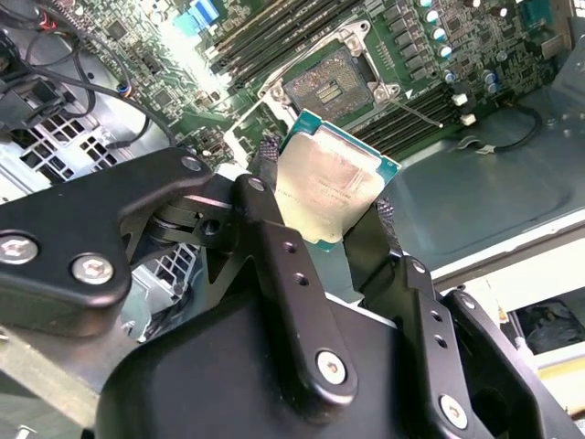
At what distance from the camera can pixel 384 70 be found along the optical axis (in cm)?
29.0

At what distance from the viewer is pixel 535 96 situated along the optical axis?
0.948 ft

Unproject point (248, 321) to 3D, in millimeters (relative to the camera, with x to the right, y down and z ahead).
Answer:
(-8, 20, 70)

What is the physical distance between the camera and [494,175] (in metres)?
0.261

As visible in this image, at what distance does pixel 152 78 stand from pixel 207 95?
4.7 centimetres

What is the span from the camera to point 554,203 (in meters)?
0.214

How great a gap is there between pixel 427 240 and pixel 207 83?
213 millimetres

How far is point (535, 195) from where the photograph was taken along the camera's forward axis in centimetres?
22.6

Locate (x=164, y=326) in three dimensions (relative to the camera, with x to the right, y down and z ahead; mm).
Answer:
(-119, 104, 343)

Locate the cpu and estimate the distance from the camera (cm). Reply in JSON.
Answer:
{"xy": [333, 187], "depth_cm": 14.3}

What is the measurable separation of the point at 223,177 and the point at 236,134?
22.1cm

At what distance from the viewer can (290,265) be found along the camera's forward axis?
0.265 feet

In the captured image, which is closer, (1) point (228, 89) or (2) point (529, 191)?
(2) point (529, 191)

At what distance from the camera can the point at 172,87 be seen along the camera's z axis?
0.996ft

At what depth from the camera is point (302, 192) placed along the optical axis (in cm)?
14.5

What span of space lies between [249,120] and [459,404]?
28.5 cm

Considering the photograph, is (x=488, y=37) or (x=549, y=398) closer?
(x=549, y=398)

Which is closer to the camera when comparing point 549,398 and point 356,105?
point 549,398
